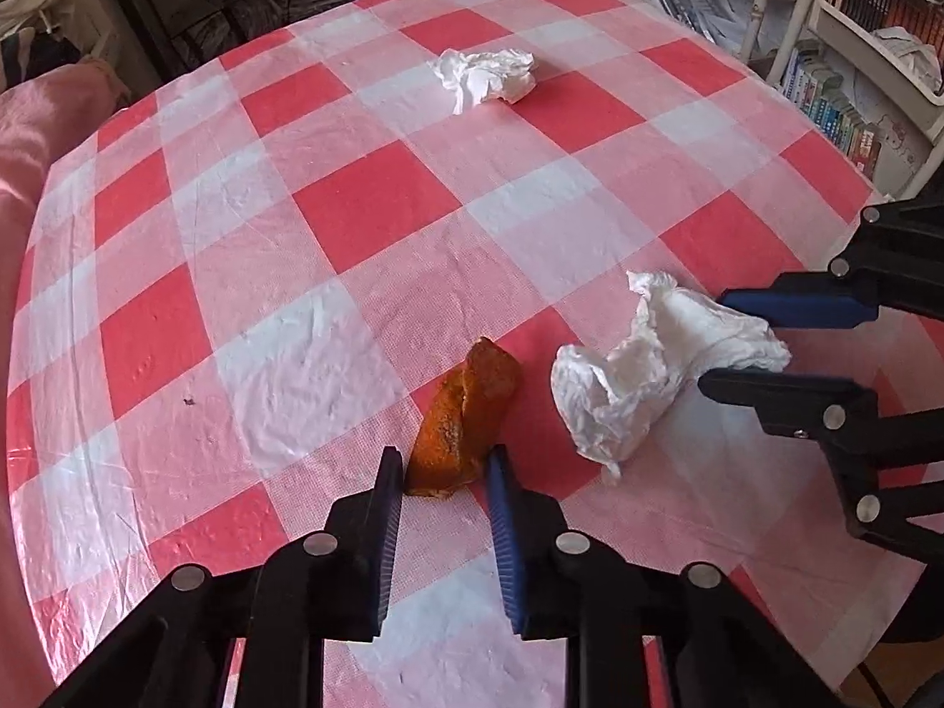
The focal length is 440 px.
Tell me how wide the orange scrap is. Reply in plain English.
Side to side, the width of the orange scrap is about 22 mm.
please estimate depth for the orange scrap
Reply in plain English.
In this image, the depth of the orange scrap is roughly 119 mm.
Actual length of the orange scrap, please. Reply in plain English.
From one end to the other, the orange scrap is roughly 48 mm.
Along the viewing direction, how far away is the checked tablecloth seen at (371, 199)? Reply in plain English.
The camera is separated from the checked tablecloth by 176 mm.
